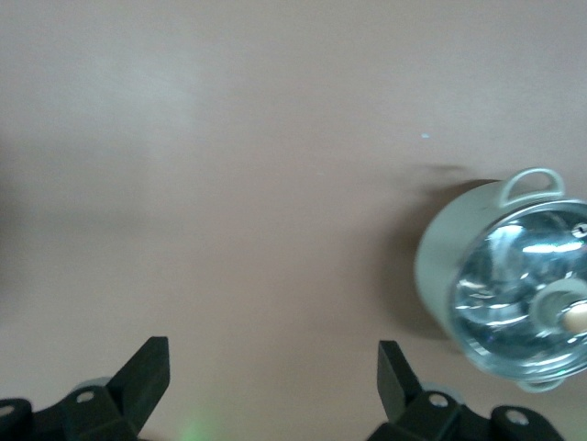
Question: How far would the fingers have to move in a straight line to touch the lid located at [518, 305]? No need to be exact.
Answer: ~427 mm

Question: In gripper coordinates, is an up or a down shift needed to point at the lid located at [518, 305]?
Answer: down

